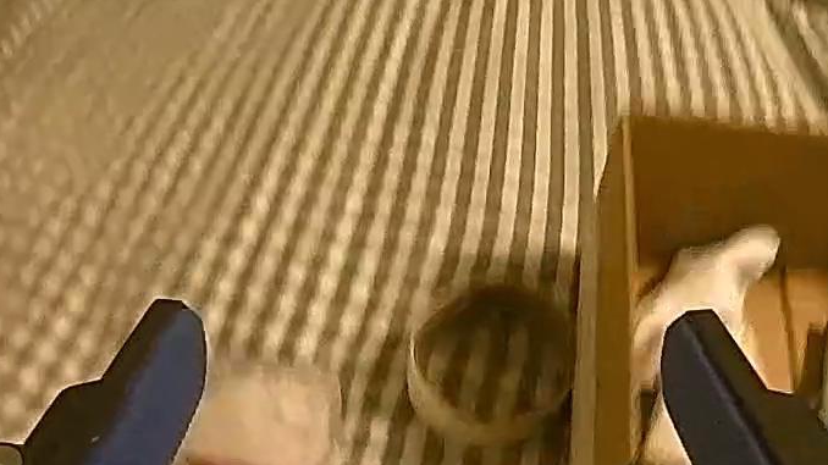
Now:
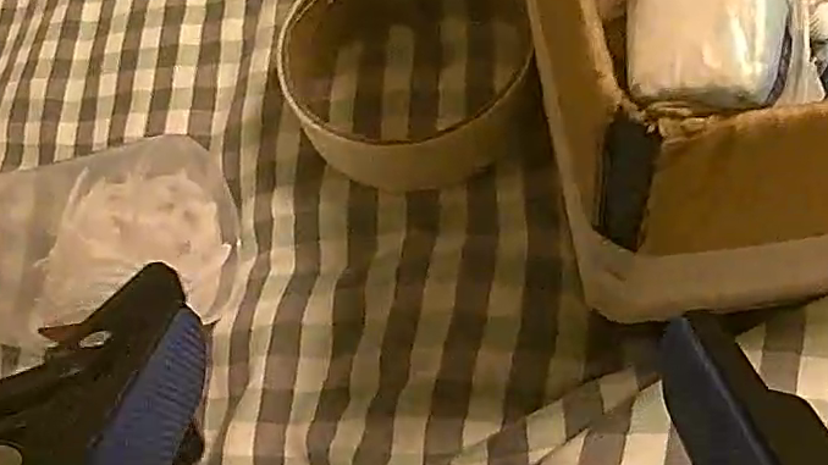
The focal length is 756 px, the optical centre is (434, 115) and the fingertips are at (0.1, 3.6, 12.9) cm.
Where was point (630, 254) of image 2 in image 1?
out of view
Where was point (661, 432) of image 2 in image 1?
out of view
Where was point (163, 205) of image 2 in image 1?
[305, 406]
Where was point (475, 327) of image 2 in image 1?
out of view
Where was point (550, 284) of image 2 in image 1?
out of view
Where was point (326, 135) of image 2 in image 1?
[432, 399]
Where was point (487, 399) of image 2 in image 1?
out of view
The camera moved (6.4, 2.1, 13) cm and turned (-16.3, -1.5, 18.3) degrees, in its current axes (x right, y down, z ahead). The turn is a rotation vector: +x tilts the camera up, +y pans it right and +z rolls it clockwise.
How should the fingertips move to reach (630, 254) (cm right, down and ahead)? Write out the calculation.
Same point in image 1: out of view, so can't triangulate
Depth ≈ 12.6 cm
Right of the camera ≈ 3.4 cm
Down from the camera ≈ 2.4 cm
From the fingertips = (right, down, depth) − fingertips = (3.4, 2.4, 12.6) − (0.1, 3.6, 12.9) = (3.3, -1.2, -0.3) cm
If I closed now, would that point be between the fingertips? maybe
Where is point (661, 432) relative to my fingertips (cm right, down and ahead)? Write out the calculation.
Same point in image 1: out of view, so can't triangulate
Depth ≈ 14.6 cm
Right of the camera ≈ 4.8 cm
Down from the camera ≈ 6.8 cm
From the fingertips = (right, down, depth) − fingertips = (4.8, 6.8, 14.6) − (0.1, 3.6, 12.9) = (4.7, 3.2, 1.7) cm
If I closed now, would that point be between the fingertips? no
